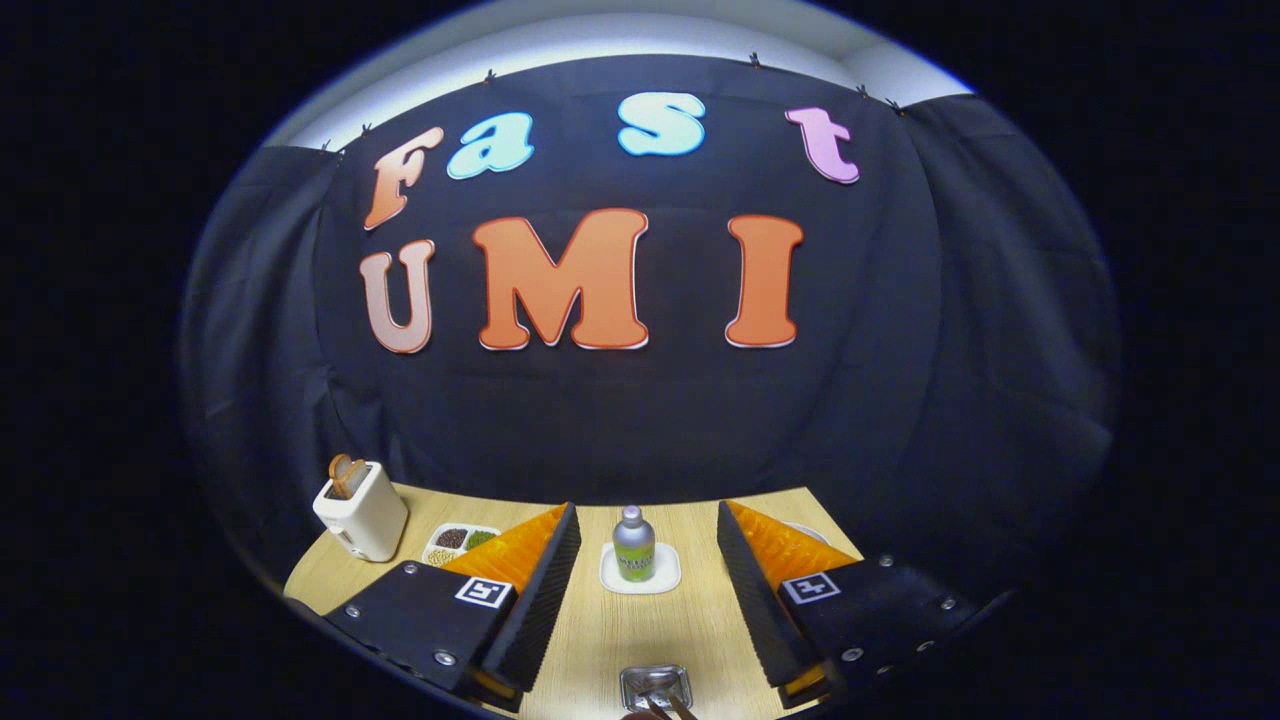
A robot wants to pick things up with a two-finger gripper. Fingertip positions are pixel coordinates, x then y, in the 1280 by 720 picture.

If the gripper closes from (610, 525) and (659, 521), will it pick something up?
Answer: No

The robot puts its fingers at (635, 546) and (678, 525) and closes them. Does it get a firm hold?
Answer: No

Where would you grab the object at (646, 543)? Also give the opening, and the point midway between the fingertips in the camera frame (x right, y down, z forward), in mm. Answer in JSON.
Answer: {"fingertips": [[607, 531], [650, 511]], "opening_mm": 74, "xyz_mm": [-26, 235, 411]}

